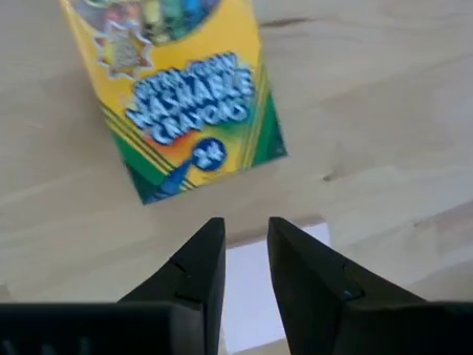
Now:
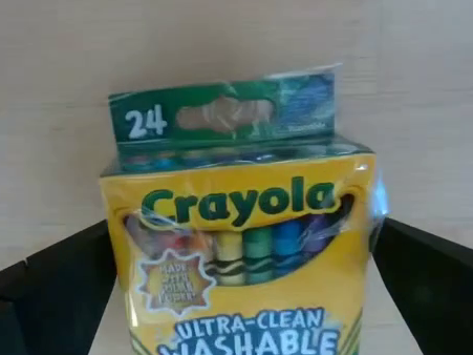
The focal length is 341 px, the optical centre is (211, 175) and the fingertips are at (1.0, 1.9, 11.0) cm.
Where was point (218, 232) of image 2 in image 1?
[141, 2]
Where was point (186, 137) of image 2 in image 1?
out of view
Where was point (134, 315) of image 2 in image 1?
[99, 85]
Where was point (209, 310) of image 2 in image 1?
[153, 69]
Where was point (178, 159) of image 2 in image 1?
out of view
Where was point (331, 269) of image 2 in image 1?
[229, 18]
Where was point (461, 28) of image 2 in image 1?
out of view
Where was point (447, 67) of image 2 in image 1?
out of view
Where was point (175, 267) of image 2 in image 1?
[120, 37]
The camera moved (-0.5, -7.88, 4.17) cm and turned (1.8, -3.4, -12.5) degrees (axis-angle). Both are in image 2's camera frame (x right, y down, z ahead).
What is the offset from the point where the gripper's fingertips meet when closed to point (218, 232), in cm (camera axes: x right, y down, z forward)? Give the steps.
Same point in image 1: (141, 2)
Lens distortion: small
Corrected for the turn = (141, 2) rotated by (-1.8, 3.4, 12.5) degrees = (200, 8)
Disparity in y = 8 - 232 = -224 px
Pixels from centre = 8 - 175 = -167 px
Depth = (focal length × move down - pixels from centre × move ahead) / disparity = (341 × (-7.88) - (-167) × 4.17) / (-224) = (-2687.08 - (-696.39)) / (-224) = -1990.69 / (-224) = 8.9 cm
Right of the camera = (x - centre x) × depth / focal length = (218 - 211) × 8.9 / 341 = 0.2 cm
Down from the camera = (y - centre y) × depth / focal length = (232 - 175) × 8.9 / 341 = 1.5 cm
From the fingertips = (right, down, depth) - fingertips = (0.2, 1.5, 8.9) - (1.0, 1.9, 11.0) = (-0.8, -0.4, -2.1) cm
Between the fingers? maybe
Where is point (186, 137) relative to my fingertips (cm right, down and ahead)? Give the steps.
Same point in image 1: out of view, so can't triangulate
Estimated depth ≈ 10.4 cm
Right of the camera = (x - centre x) × depth / focal length = (186 - 211) × 10.4 / 341 = -0.8 cm
Down from the camera = (y - centre y) × depth / focal length = (137 - 175) × 10.4 / 341 = -1.2 cm
From the fingertips = (right, down, depth) - fingertips = (-0.8, -1.2, 10.4) - (1.0, 1.9, 11.0) = (-1.8, -3.1, -0.6) cm
Between the fingers? no
